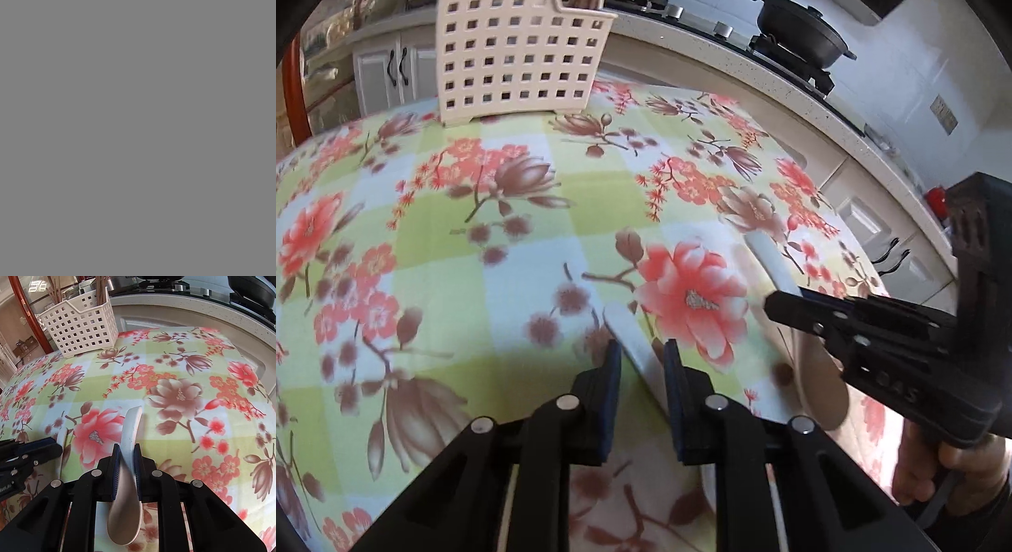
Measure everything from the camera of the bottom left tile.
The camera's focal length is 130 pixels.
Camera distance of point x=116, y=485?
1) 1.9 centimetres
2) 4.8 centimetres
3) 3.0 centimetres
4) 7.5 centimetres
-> 4
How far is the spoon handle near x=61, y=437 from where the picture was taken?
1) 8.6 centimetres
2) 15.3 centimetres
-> 2
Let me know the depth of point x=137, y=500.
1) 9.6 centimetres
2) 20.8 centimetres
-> 1
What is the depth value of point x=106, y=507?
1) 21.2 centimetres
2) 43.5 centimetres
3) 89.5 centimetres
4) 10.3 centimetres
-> 4
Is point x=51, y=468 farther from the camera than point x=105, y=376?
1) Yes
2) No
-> 2
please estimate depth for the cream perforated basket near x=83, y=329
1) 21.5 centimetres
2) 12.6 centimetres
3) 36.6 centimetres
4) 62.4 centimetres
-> 1
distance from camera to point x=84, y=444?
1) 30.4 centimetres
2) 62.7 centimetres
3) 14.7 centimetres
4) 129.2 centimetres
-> 3
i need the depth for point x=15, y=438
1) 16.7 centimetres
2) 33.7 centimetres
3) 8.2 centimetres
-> 1
